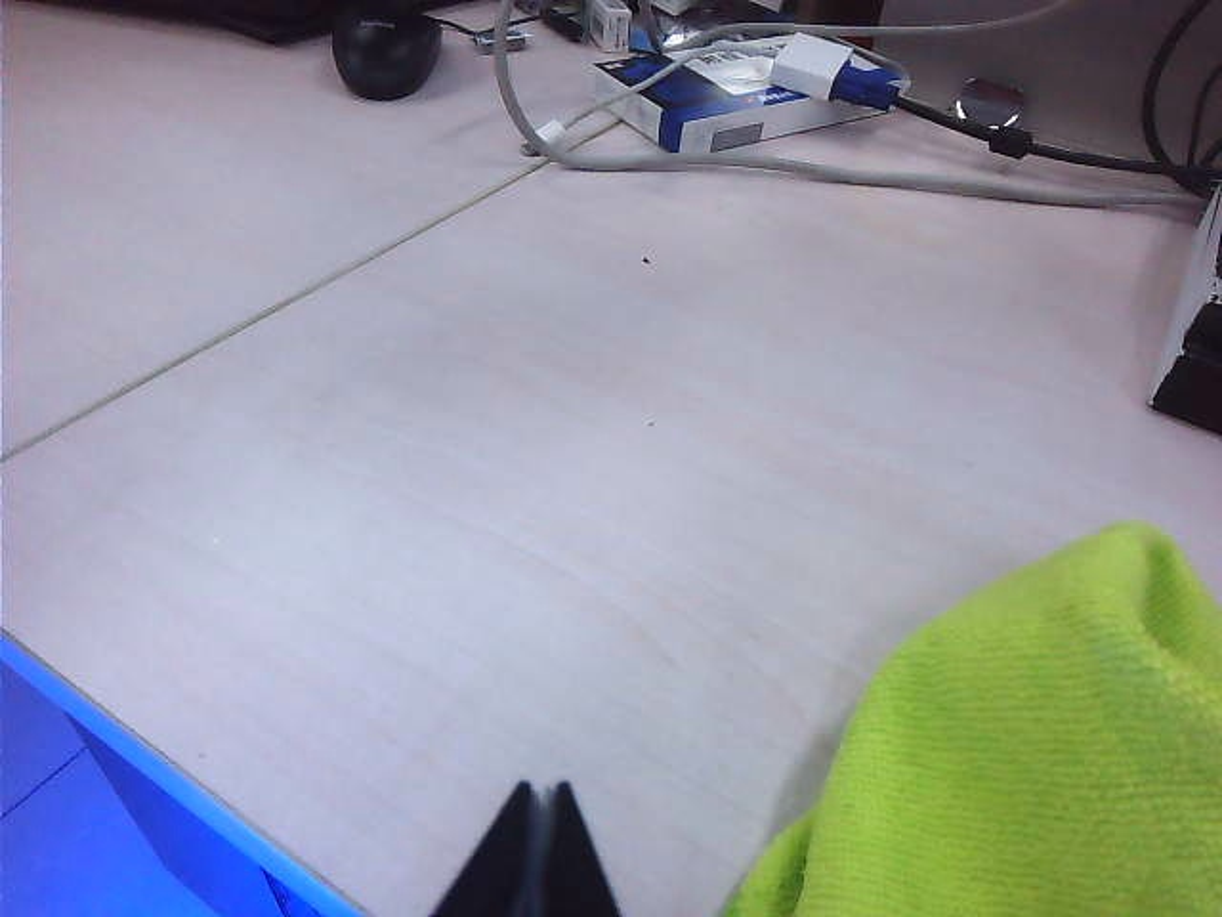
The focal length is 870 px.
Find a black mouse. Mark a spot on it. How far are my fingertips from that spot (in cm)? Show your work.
Where the fingertips would meet: at (540, 794), depth ≈ 9.6 cm
Black mouse: at (384, 46), depth ≈ 51.6 cm
Ahead = object depth - fingertip depth = 51.6 - 9.6 = 42.0 cm
Right of the fingertips ≈ -13.1 cm
Down from the fingertips ≈ -27.9 cm
Straight-line distance = sqrt(ahead^2 + right^2 + down^2) = sqrt(42.0^2 + (-13.1)^2 + (-27.9)^2) = 52.1 cm
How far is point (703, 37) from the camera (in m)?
0.62
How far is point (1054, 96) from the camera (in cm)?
55.1
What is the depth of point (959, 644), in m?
0.19
